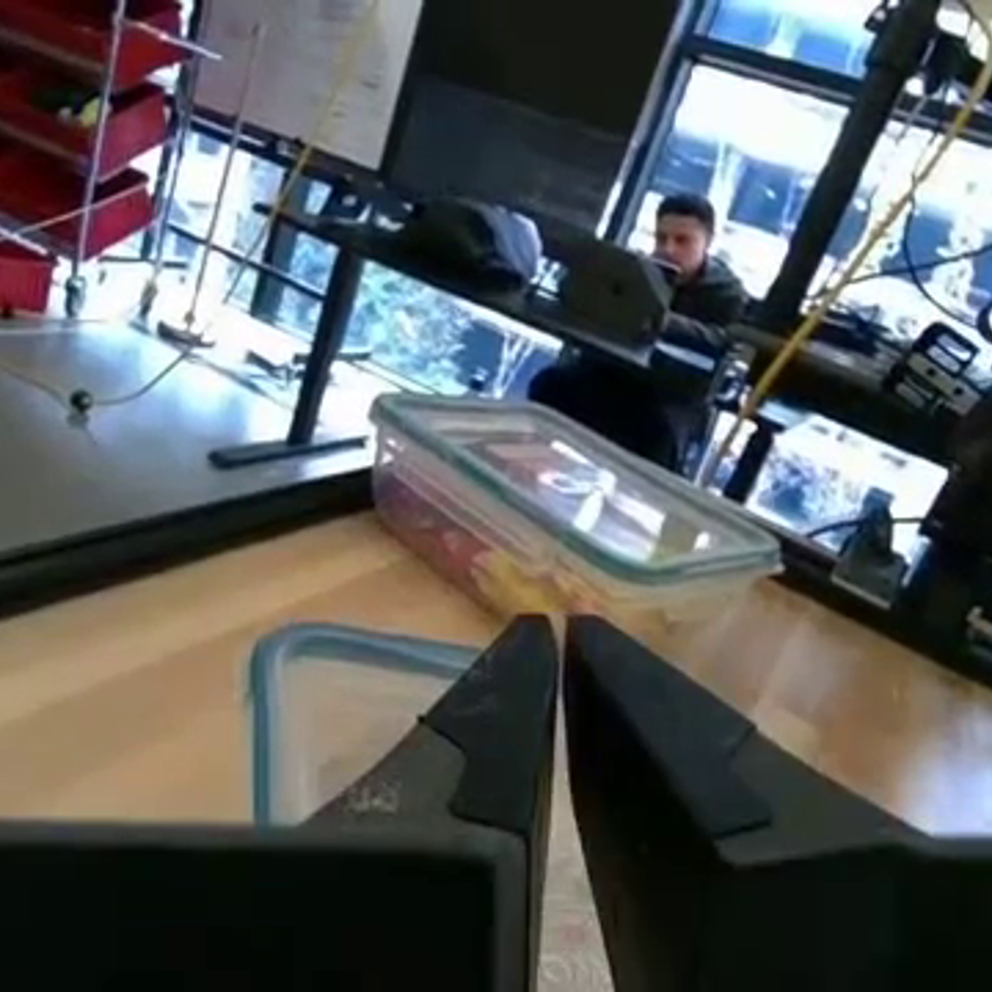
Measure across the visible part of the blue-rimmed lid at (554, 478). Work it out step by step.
Physical size ≈ 23.9 cm
Edges: (394, 394), (729, 570)
Apparent size = √((729 − 394)² + (570 − 394)²) = 378 px
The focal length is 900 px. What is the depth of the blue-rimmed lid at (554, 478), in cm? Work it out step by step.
Depth = focal length × physical size / apparent size = 900 × 23.9 / 378 = 56.9 cm
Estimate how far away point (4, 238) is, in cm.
336.5
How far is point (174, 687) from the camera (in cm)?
35.6
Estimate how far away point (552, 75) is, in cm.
341.4
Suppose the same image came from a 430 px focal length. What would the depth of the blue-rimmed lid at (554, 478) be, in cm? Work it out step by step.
Depth = focal length × physical size / apparent size = 430 × 23.9 / 378 = 27.2 cm
